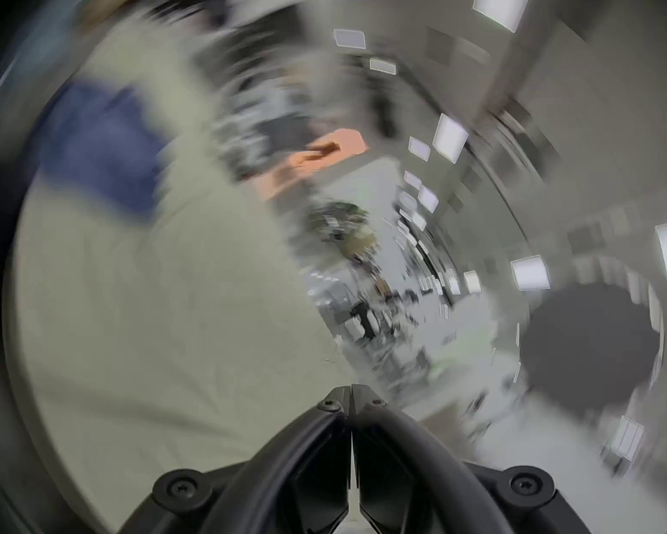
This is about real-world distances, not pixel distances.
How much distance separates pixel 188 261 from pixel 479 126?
480.9 centimetres

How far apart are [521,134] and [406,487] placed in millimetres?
3981

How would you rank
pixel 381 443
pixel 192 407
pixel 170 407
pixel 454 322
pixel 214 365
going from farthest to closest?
pixel 454 322 → pixel 214 365 → pixel 192 407 → pixel 170 407 → pixel 381 443

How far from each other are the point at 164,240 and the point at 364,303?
396.3cm

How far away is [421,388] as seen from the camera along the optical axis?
3397mm

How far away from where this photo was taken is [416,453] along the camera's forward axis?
52 millimetres

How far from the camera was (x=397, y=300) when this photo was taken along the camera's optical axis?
4320 mm

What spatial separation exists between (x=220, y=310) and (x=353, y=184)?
7.11 metres

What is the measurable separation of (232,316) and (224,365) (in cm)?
15.0

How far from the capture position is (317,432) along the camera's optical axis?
6.7 centimetres

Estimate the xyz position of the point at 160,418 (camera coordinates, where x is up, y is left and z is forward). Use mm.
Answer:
(-208, 256, 247)

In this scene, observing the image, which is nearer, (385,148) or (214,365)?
(214,365)

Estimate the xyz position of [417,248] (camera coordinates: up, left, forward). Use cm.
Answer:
(61.5, -265.6, 742.3)

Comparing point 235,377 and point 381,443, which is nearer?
point 381,443

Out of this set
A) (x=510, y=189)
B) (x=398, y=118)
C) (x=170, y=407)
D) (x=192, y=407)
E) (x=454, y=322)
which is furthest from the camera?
(x=398, y=118)

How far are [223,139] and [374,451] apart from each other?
1.30 meters

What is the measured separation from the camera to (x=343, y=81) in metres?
6.18

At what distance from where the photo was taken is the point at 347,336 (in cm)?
333.3

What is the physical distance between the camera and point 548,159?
10.837 feet

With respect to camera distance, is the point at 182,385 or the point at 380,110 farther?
the point at 380,110

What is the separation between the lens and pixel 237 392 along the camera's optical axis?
0.42 m

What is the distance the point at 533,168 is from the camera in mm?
2273

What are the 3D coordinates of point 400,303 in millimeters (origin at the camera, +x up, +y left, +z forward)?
(-660, -1221, 4310)
